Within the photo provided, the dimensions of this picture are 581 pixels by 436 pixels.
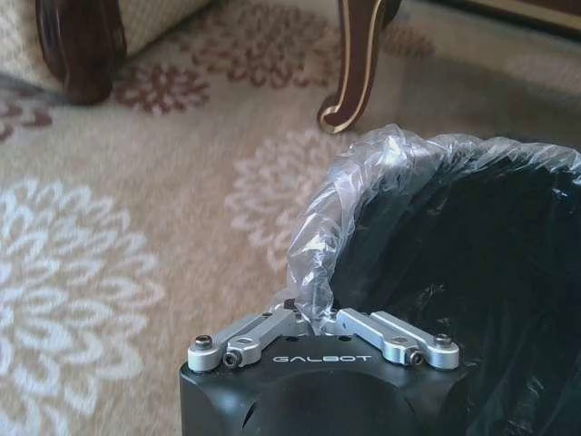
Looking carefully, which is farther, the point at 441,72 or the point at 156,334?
the point at 441,72

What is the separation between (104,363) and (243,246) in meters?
0.240

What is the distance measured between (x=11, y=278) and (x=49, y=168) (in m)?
0.218

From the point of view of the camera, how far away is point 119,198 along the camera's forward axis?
582 millimetres

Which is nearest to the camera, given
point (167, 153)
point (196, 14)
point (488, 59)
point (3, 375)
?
point (3, 375)

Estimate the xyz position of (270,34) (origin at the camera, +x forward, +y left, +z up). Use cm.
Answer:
(108.9, 6.7, 58.2)

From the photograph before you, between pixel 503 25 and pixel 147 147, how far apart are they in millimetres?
1629

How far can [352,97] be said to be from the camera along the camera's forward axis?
731 mm

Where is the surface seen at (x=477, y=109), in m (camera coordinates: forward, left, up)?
(0.979, -0.509, 0.316)

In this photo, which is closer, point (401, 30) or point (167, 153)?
point (167, 153)

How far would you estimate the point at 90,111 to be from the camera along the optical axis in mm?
717

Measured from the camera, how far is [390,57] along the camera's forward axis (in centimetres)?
111.8

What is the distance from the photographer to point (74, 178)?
0.594 meters

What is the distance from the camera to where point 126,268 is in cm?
50.1

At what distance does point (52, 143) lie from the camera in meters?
0.638

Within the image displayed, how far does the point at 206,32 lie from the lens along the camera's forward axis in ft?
3.374

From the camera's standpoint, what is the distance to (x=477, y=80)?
1.107m

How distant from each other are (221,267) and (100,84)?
48.4cm

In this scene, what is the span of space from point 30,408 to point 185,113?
577 mm

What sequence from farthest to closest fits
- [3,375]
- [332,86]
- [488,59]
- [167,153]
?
[488,59], [332,86], [167,153], [3,375]

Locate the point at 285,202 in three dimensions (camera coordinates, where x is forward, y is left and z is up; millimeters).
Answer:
(635, 13, 39)

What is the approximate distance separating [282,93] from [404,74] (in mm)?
416
